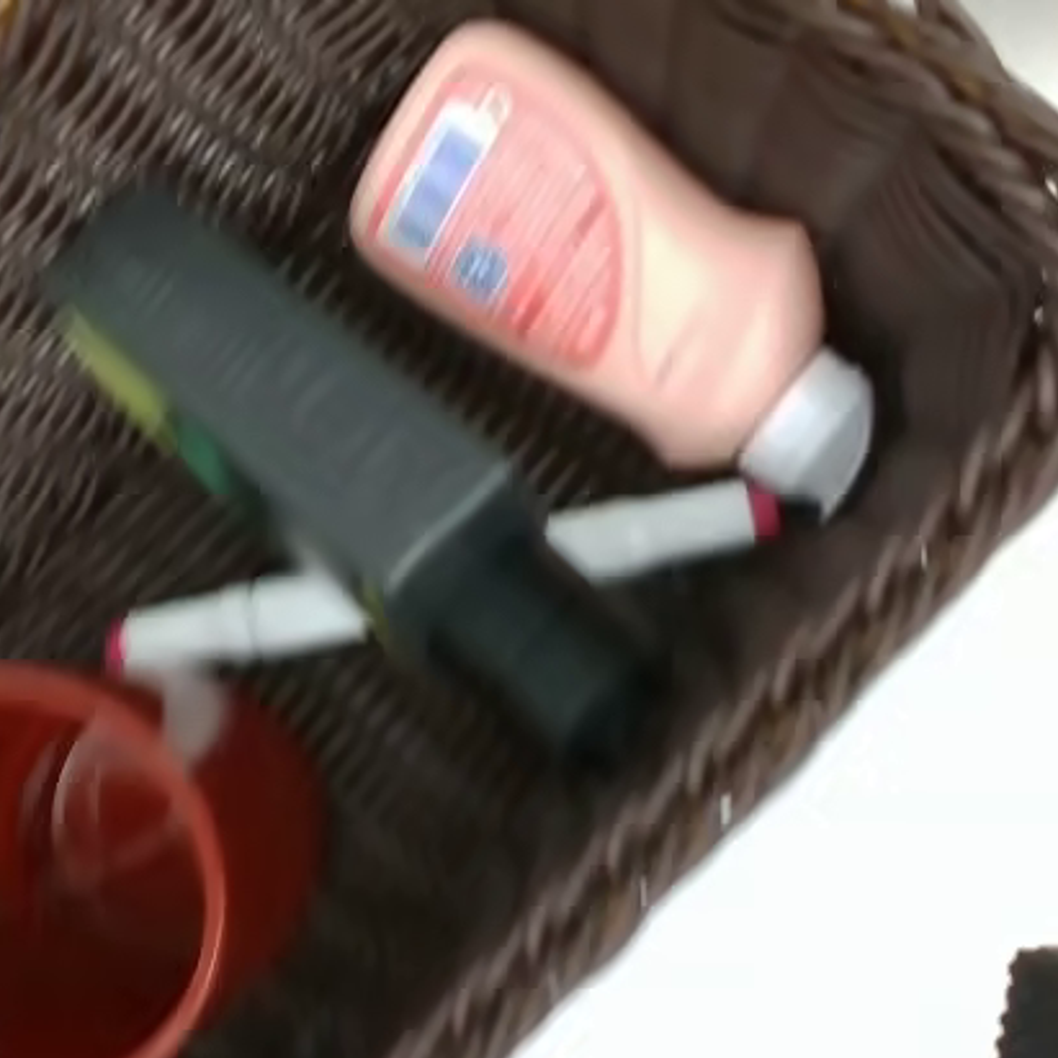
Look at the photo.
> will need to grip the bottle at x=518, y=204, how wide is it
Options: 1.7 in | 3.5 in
1.7 in
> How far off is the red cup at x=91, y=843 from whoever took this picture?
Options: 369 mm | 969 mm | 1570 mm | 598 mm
369 mm
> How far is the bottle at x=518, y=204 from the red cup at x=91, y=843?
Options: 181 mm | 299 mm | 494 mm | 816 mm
181 mm
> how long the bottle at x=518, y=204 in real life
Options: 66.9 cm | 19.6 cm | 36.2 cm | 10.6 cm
10.6 cm
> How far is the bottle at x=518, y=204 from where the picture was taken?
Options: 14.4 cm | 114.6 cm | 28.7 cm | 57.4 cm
28.7 cm
